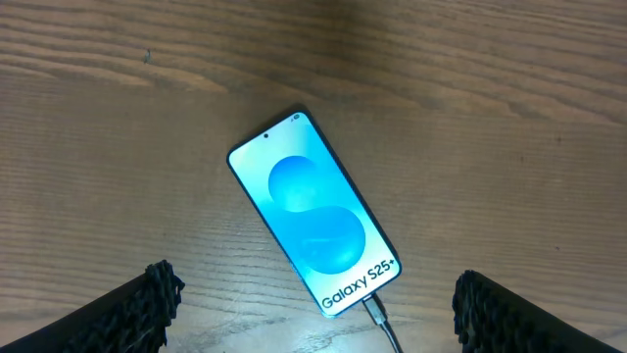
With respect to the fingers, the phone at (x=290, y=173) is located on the left.
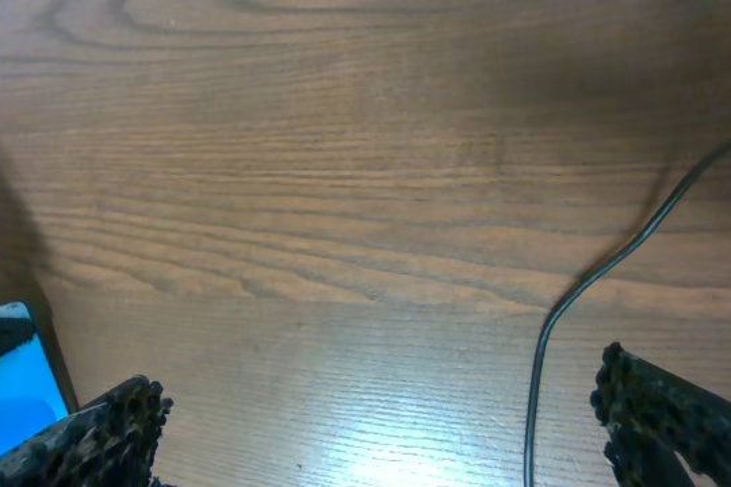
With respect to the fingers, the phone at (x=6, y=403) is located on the left.
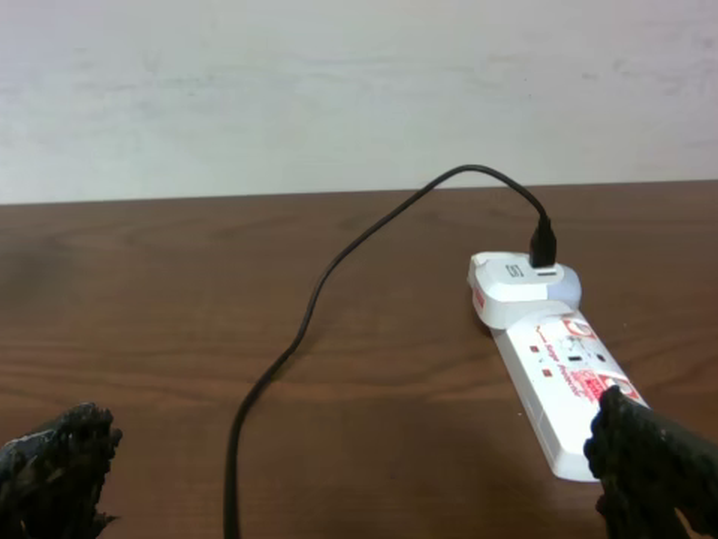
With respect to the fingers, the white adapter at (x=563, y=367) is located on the right.
